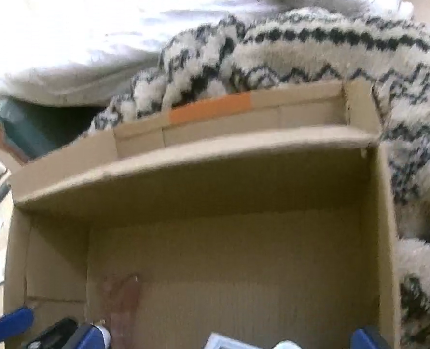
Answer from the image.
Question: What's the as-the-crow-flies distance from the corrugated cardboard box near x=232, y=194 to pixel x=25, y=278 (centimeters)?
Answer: 19.7

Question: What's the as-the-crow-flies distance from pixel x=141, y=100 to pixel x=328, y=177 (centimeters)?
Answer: 28.8

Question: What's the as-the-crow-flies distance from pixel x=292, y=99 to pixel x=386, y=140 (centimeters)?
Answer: 10.6

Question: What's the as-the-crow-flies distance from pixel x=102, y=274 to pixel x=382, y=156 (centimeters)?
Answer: 27.1

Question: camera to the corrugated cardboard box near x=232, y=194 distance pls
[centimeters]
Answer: 20.4

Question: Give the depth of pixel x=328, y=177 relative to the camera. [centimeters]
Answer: 16.7

